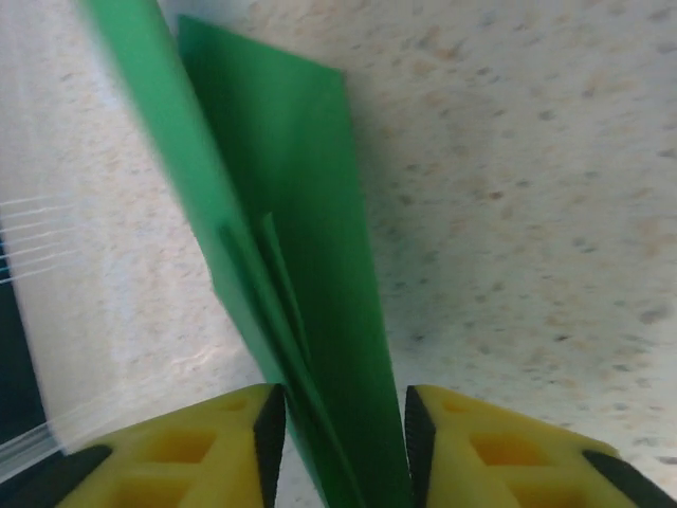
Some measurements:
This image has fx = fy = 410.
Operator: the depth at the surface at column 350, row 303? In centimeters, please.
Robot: 13.1
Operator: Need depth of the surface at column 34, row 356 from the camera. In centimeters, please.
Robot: 61.5
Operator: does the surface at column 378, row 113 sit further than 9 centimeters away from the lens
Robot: Yes
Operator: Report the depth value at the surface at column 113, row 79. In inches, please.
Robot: 8.6
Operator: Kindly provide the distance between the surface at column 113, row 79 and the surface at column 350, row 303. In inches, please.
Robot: 7.3
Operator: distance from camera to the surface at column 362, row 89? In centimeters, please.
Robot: 12.4
